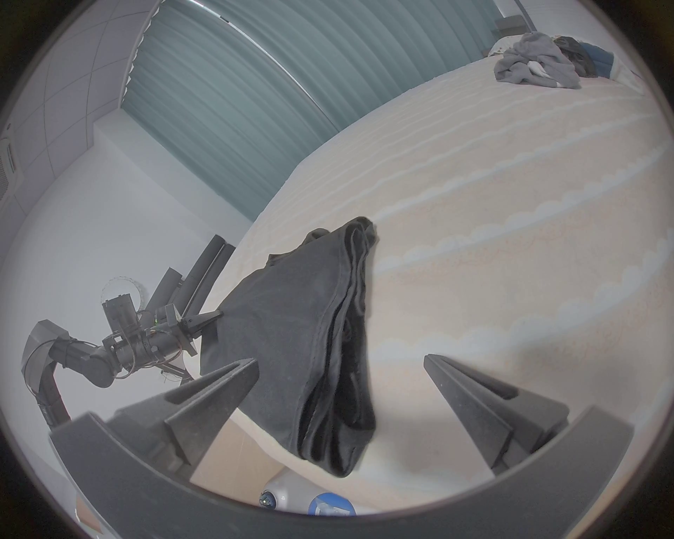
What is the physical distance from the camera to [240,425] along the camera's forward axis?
0.16 meters

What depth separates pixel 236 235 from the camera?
6.959 feet

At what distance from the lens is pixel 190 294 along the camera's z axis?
1.57 meters

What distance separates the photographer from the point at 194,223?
5.980 ft

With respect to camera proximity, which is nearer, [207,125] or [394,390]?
[394,390]

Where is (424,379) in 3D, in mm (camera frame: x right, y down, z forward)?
(50, 63, 89)

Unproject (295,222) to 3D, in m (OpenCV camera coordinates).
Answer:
(-0.091, -0.105, 0.393)

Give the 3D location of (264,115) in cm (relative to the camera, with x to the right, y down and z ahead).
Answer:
(-63.5, -135.8, 123.9)

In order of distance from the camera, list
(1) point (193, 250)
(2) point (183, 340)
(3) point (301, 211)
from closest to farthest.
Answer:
1. (2) point (183, 340)
2. (3) point (301, 211)
3. (1) point (193, 250)

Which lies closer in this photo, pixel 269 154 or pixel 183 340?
pixel 183 340

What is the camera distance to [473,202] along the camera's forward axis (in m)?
0.13

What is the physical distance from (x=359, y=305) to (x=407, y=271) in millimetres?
47

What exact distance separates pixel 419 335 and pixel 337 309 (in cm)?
6.4

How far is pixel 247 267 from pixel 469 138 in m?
0.52

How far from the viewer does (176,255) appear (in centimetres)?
175.7

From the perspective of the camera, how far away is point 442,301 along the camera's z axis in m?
0.11

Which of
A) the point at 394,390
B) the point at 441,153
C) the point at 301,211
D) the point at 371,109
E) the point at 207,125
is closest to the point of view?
the point at 394,390

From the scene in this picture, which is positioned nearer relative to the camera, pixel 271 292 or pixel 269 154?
pixel 271 292

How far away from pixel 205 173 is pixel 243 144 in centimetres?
73.1

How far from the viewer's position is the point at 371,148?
0.38m

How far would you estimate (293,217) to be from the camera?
43.0 centimetres

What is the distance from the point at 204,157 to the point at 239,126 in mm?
650

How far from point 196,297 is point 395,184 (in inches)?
83.57
